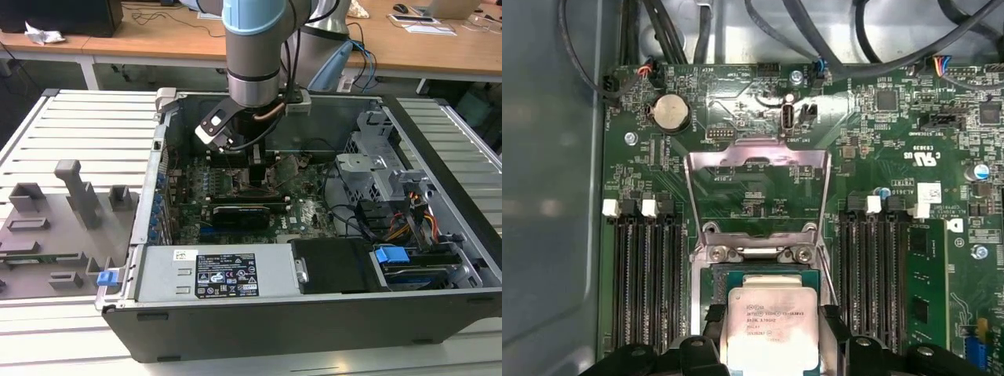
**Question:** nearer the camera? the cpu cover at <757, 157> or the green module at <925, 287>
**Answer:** The green module

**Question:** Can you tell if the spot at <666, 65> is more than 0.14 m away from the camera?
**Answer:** Yes

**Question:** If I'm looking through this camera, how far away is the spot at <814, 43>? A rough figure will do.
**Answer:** 0.15 m

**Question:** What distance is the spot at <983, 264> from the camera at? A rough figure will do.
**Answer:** 0.18 m

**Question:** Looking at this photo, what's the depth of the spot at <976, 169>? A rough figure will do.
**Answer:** 0.17 m

